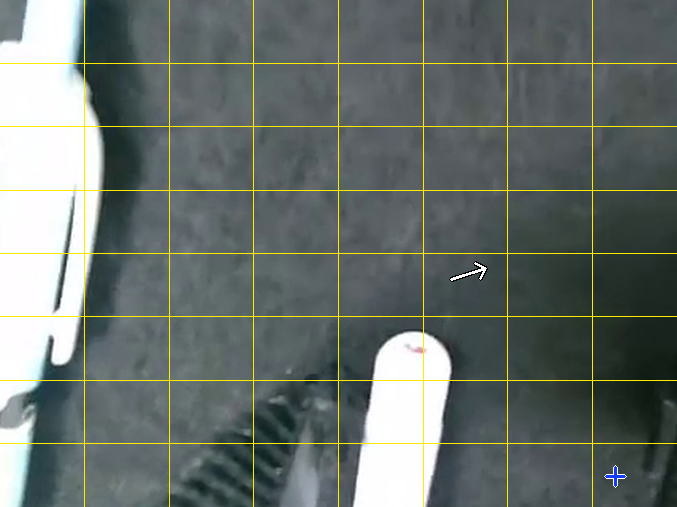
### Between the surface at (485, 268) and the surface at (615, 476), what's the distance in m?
0.045 m

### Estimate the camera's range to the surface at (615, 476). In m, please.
0.115 m

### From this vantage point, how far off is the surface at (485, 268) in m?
0.103 m

